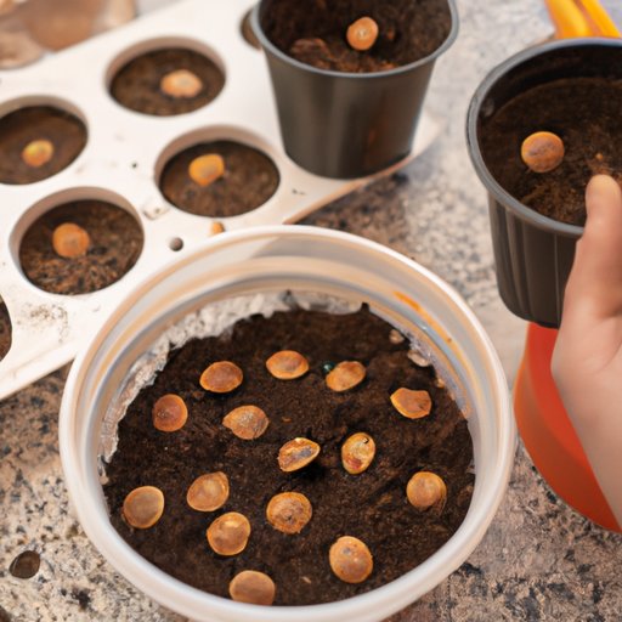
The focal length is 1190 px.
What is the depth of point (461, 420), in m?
0.341
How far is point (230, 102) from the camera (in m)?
0.429
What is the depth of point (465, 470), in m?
0.333
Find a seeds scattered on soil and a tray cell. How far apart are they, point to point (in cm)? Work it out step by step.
Seeds scattered on soil: pixel (350, 559), depth ≈ 31.7 cm
Tray cell: pixel (91, 252), depth ≈ 39.9 cm
Offset across the image ≈ 12.1 cm
Depth offset = 39.9 − 31.7 = 8.2 cm
Distance = √(offset across the image² + depth offset²) = √(12.1² + 8.2²) = 14.6 cm
